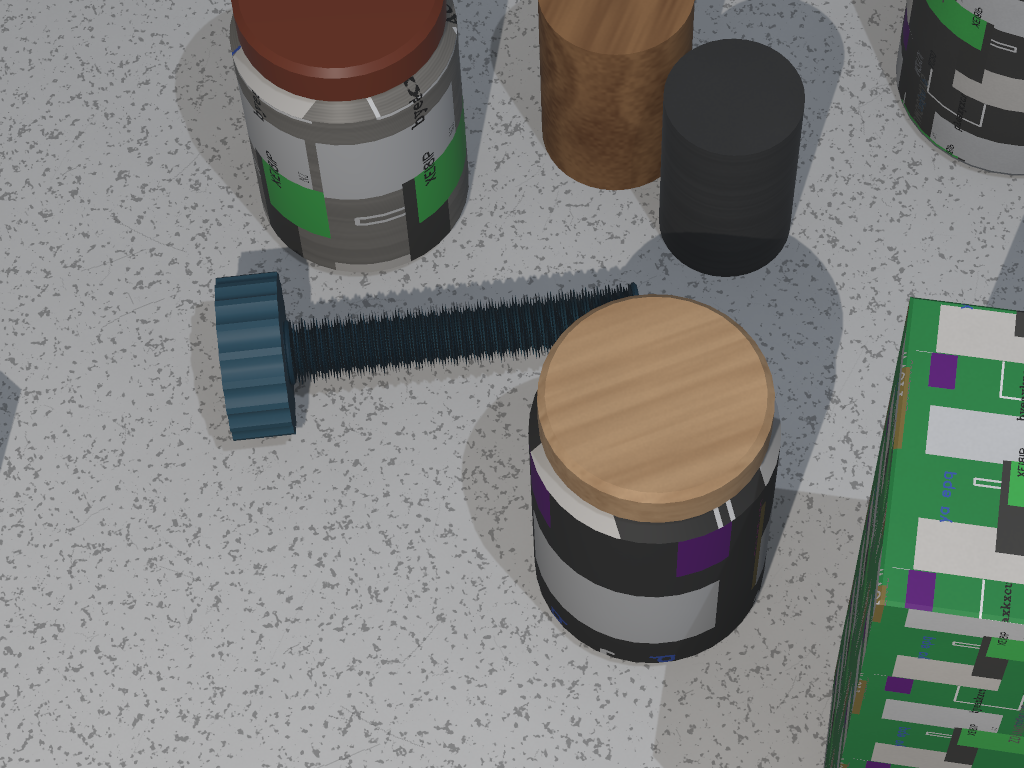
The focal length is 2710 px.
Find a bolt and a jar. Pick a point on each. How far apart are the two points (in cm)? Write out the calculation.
Bolt: pixel (288, 353), depth ≈ 78.1 cm
Jar: pixel (652, 477), depth ≈ 67.7 cm
Difference across the image ≈ 10.4 cm
Depth difference = 78.1 − 67.7 = 10.4 cm
Distance = √(difference across the image² + depth difference²) = √(10.4² + 10.4²) = 14.7 cm
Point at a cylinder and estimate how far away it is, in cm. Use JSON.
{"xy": [608, 85], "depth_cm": 79.2}
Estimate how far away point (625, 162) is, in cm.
82.8
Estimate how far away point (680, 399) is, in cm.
68.8
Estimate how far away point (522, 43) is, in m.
0.87
